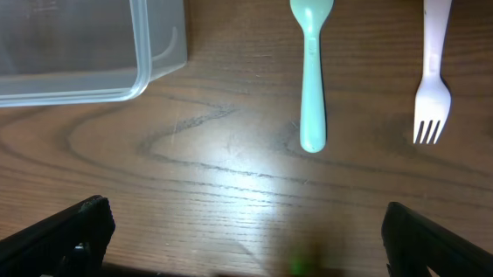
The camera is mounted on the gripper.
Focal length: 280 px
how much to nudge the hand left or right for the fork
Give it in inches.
Right by 5.9 inches.

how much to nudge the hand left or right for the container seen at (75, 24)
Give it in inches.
Left by 6.3 inches.

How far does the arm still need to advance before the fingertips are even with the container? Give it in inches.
8.1 inches.

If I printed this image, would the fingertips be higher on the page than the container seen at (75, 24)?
No.

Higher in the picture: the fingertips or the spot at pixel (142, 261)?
The fingertips.

